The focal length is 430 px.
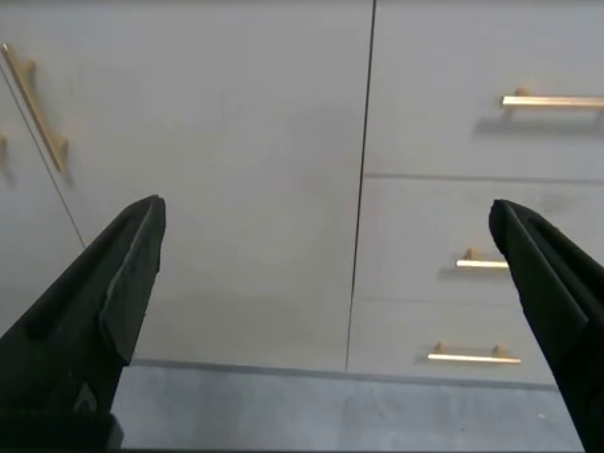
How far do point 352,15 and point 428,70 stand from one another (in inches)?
3.59

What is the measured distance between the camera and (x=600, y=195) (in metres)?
0.51

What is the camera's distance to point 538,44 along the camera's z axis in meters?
0.40

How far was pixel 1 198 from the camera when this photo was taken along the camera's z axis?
1.954 feet

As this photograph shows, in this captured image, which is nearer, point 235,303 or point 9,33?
point 9,33

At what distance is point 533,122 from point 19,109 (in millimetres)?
564

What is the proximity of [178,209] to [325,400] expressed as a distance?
1.645 feet

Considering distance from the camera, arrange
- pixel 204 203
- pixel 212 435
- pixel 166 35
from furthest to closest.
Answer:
pixel 212 435 → pixel 204 203 → pixel 166 35

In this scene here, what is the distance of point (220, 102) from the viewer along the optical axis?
1.503ft

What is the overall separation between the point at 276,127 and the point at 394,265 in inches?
10.30

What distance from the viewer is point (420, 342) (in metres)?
0.73

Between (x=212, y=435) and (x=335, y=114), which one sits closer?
(x=335, y=114)

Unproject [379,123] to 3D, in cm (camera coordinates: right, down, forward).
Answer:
(8.2, -10.9, 46.1)

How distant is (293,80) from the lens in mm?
435

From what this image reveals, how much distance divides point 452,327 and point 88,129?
596 mm

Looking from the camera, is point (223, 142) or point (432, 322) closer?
point (223, 142)

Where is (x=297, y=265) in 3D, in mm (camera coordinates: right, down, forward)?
(-7, 55, 625)

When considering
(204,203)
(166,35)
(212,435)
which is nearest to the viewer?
(166,35)

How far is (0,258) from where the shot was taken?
696 millimetres

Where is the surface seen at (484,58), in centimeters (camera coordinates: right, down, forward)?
(17.1, -15.8, 40.8)

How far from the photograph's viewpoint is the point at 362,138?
475 millimetres

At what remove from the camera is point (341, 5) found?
383 millimetres

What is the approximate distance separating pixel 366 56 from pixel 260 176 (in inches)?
7.33
